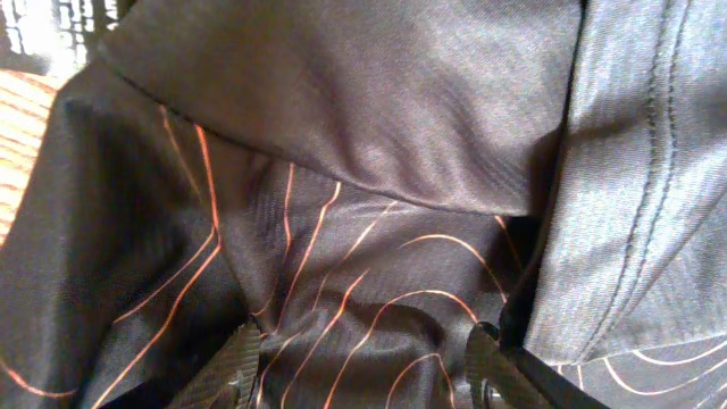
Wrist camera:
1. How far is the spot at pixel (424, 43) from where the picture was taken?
8 cm
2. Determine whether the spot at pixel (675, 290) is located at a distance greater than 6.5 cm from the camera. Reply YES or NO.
YES
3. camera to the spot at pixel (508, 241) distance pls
10 cm
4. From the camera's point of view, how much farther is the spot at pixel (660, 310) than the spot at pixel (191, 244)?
3 cm
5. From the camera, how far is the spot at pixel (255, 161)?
8 cm
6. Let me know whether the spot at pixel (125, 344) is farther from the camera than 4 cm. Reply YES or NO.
YES
